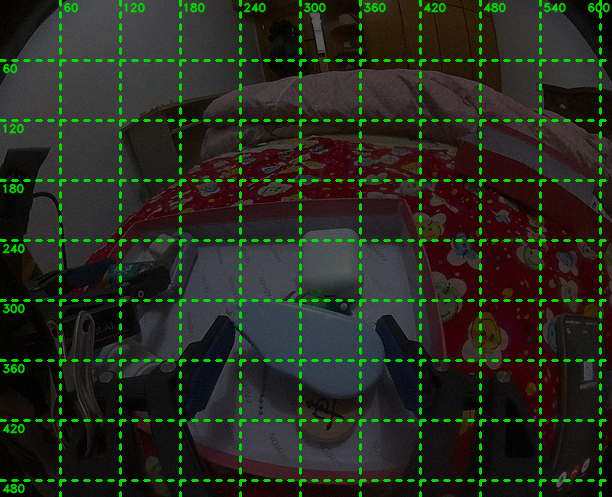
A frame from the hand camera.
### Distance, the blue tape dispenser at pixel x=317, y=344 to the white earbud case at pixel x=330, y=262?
about 59 mm

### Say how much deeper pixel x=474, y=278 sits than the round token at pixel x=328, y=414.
about 48 mm

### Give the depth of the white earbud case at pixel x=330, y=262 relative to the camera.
about 146 mm

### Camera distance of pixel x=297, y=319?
about 107 mm

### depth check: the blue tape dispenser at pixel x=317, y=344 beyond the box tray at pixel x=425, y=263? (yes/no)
no

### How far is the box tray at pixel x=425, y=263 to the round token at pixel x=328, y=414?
about 96 mm

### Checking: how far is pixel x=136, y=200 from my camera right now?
about 1196 mm

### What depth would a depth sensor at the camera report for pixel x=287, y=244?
about 194 mm

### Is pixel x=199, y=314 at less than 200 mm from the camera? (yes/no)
yes

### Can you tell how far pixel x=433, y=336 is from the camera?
about 100 mm

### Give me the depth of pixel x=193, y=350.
about 81 mm

